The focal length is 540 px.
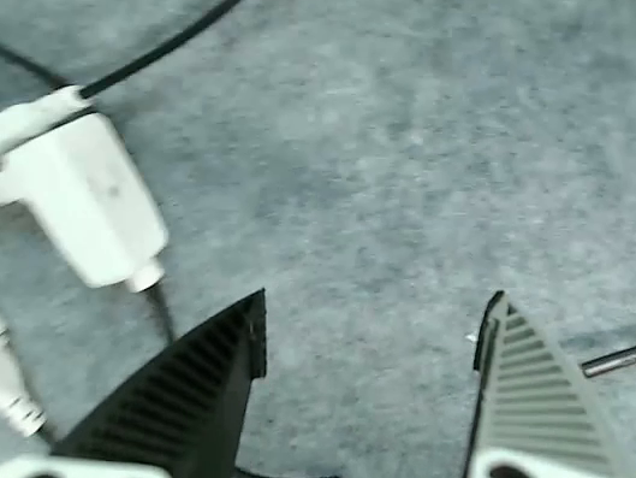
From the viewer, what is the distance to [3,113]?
6.28 inches

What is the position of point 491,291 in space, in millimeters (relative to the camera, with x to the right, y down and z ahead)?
(55, 17, 176)

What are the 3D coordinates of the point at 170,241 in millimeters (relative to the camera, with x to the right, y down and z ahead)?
(-51, 1, 187)

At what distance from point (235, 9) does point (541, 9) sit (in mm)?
86

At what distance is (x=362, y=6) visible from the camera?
0.155 m

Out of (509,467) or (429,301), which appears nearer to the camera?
(509,467)

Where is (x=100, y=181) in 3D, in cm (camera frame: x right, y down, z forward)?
(-6.6, -1.7, 16.2)

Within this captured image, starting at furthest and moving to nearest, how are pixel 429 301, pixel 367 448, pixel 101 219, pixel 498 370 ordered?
pixel 367 448, pixel 429 301, pixel 101 219, pixel 498 370

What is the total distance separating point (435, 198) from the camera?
169 mm

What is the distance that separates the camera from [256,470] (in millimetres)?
212

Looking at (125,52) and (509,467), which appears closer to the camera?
(509,467)

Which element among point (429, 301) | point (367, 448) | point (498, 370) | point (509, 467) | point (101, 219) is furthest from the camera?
point (367, 448)

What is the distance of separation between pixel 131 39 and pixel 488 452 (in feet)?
0.498

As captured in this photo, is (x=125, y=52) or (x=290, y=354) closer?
(x=125, y=52)

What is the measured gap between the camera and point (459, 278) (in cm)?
17.6

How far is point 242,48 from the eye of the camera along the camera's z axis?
163 millimetres

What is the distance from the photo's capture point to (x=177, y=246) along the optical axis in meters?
0.187

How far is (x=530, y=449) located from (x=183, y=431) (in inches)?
2.09

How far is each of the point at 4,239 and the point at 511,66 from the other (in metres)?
0.182

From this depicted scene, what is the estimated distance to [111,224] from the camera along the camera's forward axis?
0.162 m

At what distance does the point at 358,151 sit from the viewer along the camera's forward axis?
168 millimetres

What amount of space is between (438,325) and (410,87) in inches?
3.05

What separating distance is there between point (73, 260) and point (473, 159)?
125 millimetres
